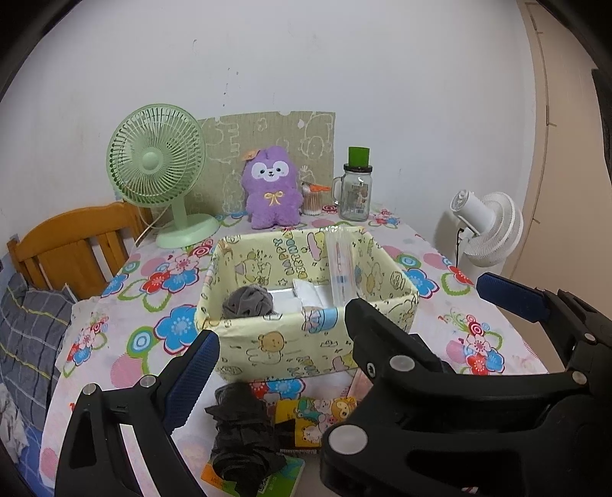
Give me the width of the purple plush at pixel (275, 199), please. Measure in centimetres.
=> 12
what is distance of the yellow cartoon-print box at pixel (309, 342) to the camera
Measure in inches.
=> 7
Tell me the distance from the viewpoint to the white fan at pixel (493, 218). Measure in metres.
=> 0.60
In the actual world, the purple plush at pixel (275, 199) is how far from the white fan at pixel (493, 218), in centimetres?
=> 70
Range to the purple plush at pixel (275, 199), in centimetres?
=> 52
